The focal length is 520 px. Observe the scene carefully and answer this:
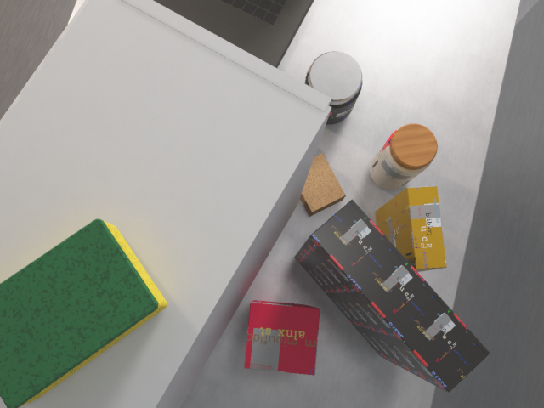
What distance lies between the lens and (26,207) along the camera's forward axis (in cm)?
36.1

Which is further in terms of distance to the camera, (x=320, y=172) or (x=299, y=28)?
(x=299, y=28)

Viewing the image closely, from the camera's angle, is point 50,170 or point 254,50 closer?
point 50,170

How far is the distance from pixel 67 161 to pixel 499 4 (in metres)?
0.767

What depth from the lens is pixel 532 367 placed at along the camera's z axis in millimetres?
865

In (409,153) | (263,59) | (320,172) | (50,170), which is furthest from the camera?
(263,59)

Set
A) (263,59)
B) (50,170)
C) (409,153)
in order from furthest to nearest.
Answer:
(263,59)
(409,153)
(50,170)

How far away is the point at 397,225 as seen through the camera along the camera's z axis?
66.3cm

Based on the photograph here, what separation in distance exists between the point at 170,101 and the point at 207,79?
3.2 centimetres

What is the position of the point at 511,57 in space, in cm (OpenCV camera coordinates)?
(64.3, -39.4, 139.6)

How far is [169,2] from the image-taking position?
831 millimetres

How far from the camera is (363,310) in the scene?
0.553 meters

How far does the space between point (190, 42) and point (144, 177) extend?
0.106 metres

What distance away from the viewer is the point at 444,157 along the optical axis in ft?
2.638

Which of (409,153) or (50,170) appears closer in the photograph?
(50,170)

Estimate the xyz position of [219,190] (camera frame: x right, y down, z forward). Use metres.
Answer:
(-0.037, -0.009, 0.365)

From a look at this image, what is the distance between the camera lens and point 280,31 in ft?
2.705

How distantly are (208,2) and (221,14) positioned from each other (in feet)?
0.096

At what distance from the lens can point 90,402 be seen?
1.115 feet

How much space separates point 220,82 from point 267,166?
0.234 ft

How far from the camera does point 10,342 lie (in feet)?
1.022

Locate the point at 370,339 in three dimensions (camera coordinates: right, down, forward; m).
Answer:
(0.132, 0.183, 0.699)

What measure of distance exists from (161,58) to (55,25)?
1.563 metres
